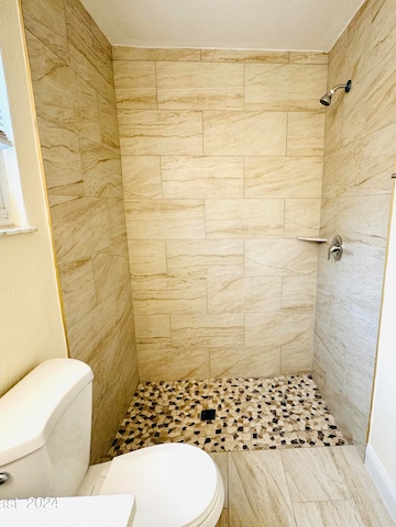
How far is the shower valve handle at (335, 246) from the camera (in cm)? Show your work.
Edge pixels: (339, 235), (334, 260)
Real span ≈ 16.6 cm
Apparent span = √((339 - 334)² + (260 - 235)²) = 25 px
Focal length ≈ 260 px
Distance from the camera = focal length × real span / apparent span = 260 × 16.6 / 25 = 172.6 cm
